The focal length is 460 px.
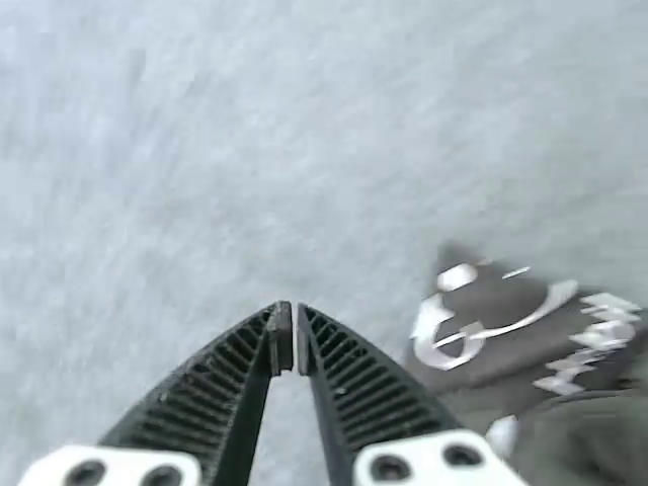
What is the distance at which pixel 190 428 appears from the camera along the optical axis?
8.2cm

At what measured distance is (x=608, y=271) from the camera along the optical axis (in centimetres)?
25.4

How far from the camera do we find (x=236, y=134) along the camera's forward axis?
0.824 feet

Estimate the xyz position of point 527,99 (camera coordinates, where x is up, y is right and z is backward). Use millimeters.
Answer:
(76, 117, -253)

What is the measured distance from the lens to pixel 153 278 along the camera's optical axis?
9.88 inches

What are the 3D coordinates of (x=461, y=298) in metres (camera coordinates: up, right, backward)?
(-0.032, 0.081, -0.252)

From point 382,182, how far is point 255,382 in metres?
0.170

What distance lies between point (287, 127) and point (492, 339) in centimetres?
16.1

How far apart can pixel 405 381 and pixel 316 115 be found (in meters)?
0.186

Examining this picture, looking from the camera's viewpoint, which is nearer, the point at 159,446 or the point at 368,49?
the point at 159,446

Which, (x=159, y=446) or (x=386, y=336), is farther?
(x=386, y=336)

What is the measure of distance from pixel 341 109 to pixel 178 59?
0.093 metres

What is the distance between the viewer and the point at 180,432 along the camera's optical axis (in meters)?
0.081

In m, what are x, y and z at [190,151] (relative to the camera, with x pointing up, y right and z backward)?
(0.048, -0.067, -0.251)

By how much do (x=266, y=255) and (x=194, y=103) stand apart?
91 millimetres

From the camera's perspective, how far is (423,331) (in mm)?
252

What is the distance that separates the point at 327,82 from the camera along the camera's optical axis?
25.2 cm

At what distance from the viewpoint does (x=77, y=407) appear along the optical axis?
25.3 cm

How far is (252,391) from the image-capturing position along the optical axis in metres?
0.099

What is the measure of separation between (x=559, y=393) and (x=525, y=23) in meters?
0.201

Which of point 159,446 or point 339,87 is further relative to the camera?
point 339,87
